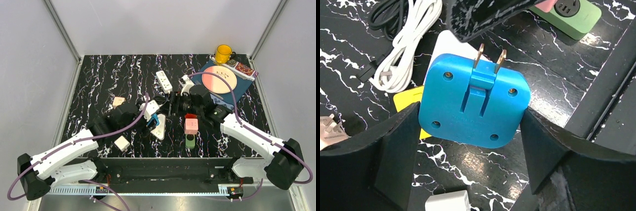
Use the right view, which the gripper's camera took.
[request] The blue plug seen at <474, 98> — how wide is it in reality, in centimeters? Answer in a sentence.
[reply] I'd estimate 6.3cm.
